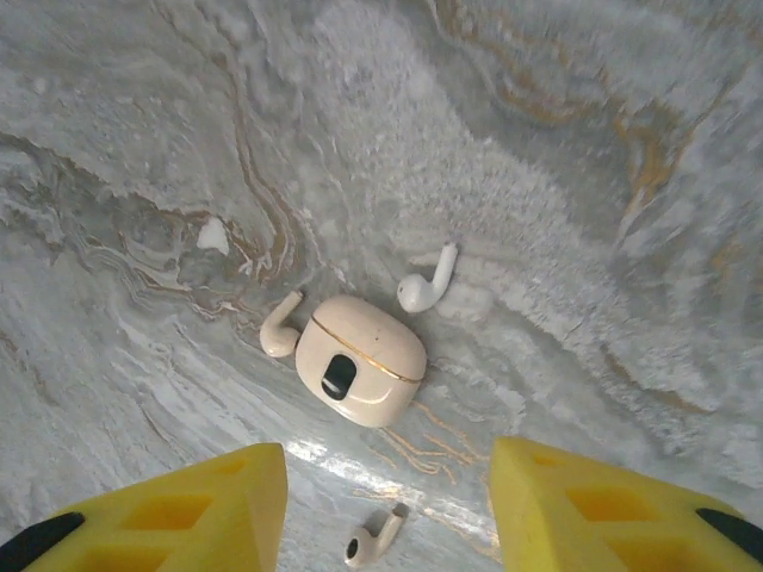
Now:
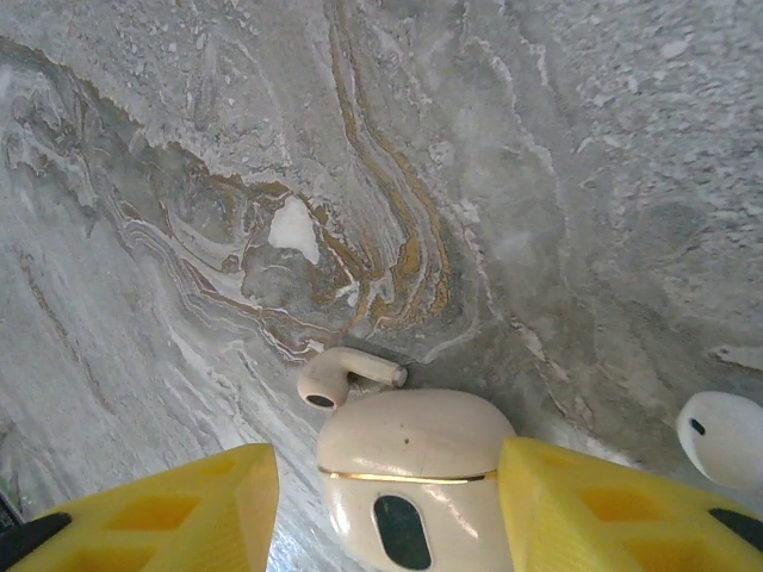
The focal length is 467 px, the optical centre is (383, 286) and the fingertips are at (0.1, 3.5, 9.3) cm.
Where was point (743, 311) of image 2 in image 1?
[417, 241]
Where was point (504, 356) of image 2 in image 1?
[328, 285]
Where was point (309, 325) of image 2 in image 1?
[222, 293]
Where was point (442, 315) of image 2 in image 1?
[297, 269]
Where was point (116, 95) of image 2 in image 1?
[89, 166]
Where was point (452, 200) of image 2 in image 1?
[299, 209]
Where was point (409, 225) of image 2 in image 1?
[278, 224]
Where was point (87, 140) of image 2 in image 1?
[60, 196]
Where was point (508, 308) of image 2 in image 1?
[327, 258]
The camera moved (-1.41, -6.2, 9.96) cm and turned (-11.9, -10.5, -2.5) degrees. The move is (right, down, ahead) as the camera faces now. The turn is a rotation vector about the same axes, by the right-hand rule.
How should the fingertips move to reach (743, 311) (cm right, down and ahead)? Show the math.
In image 1: (417, 241)
Lens distortion: small
Without the rotation = (417, 241) rotated by (11.9, 10.5, 2.5) degrees = (513, 140)
Shift in x = 513 − 743 = -230 px
Pixels from centre = 513 − 383 = 130 px
Depth = (focal length × move right − pixels from centre × move ahead) / shift = (467 × (-1.41) − 130 × 9.96) / (-230) = (-658.47 − 1294.8) / (-230) = -1953.27 / (-230) = 8.5 cm
Right of the camera = (x − centre x) × depth / focal length = (743 − 383) × 8.5 / 467 = 6.6 cm
Down from the camera = (y − centre y) × depth / focal length = (311 − 286) × 8.5 / 467 = 0.5 cm
From the fingertips = (right, down, depth) − fingertips = (6.6, 0.5, 8.5) − (0.1, 3.5, 9.3) = (6.5, -3.0, -0.8) cm
Between the fingers? no
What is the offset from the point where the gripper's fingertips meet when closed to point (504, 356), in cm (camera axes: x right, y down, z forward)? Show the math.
In image 1: (328, 285)
Lens distortion: small
Without the rotation = (328, 285) rotated by (11.9, 10.5, 2.5) degrees = (416, 186)
Shift in y = 186 − 356 = -170 px
Pixels from centre = 186 − 286 = -100 px
Depth = (focal length × move down − pixels from centre × move ahead) / shift = (467 × (-6.2) − (-100) × 9.96) / (-170) = (-2895.4 − (-996)) / (-170) = -1899.4 / (-170) = 11.2 cm
Right of the camera = (x − centre x) × depth / focal length = (504 − 383) × 11.2 / 467 = 2.9 cm
Down from the camera = (y − centre y) × depth / focal length = (356 − 286) × 11.2 / 467 = 1.7 cm
From the fingertips = (right, down, depth) − fingertips = (2.9, 1.7, 11.2) − (0.1, 3.5, 9.3) = (2.8, -1.8, 1.9) cm
Between the fingers? no
